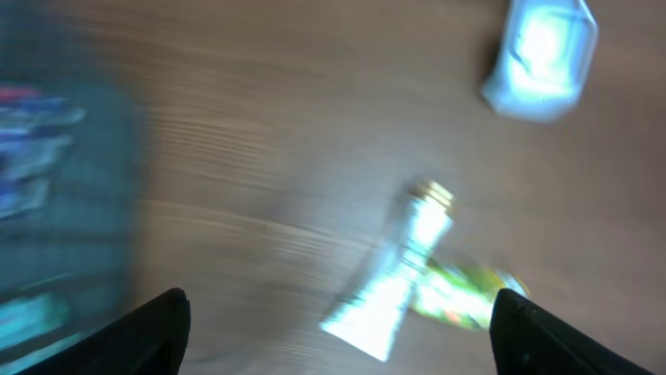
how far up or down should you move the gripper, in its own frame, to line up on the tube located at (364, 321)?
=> 23.9 centimeters down.
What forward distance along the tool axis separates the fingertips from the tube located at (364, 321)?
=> About 21.5 centimeters.
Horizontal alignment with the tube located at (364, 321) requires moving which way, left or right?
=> Right.
